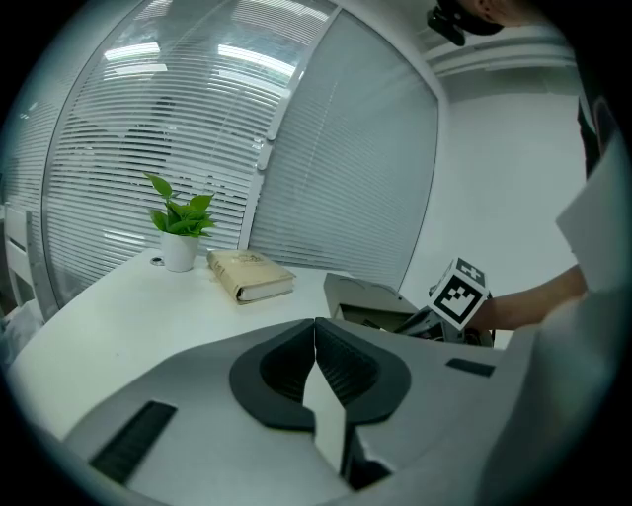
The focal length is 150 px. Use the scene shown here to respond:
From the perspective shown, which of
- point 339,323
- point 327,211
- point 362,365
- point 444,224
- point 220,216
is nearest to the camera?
point 362,365

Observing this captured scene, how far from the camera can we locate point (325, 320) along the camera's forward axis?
0.330 ft

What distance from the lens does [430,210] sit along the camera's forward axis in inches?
35.73

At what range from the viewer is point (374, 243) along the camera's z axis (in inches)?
30.20

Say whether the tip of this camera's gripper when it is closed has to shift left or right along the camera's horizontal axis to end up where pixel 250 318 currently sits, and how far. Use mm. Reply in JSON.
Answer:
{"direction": "left", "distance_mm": 123}

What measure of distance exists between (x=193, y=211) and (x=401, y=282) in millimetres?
1238

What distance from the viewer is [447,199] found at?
81.5cm

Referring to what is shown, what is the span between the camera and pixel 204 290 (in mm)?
267

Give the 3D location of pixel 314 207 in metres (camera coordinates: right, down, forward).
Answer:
(-0.003, -0.171, 0.562)

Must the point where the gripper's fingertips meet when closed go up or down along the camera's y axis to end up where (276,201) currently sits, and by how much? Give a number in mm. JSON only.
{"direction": "up", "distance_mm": 228}

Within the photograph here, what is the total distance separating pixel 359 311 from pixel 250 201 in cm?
44.4

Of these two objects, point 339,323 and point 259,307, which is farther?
point 259,307

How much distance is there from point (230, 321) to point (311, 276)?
0.343m

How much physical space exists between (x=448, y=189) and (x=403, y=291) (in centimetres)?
82.7

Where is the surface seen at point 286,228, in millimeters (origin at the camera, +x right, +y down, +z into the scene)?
(-105, -83, 539)

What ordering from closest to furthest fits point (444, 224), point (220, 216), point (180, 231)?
point (180, 231) < point (220, 216) < point (444, 224)

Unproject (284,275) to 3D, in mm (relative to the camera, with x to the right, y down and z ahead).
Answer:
(-75, 59, 359)

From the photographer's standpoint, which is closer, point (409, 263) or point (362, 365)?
point (362, 365)

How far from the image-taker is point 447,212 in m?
0.817

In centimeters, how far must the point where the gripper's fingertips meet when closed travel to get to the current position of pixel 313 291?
31.7

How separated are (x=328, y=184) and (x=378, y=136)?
15.66 inches

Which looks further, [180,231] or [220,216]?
[220,216]

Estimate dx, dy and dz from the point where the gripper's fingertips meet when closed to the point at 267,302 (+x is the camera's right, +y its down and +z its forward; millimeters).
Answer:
(-111, 58, 192)

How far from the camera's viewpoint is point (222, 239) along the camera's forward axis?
442 mm

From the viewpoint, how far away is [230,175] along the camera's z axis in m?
0.400

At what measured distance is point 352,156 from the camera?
0.568 metres

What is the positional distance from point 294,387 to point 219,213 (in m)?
0.495
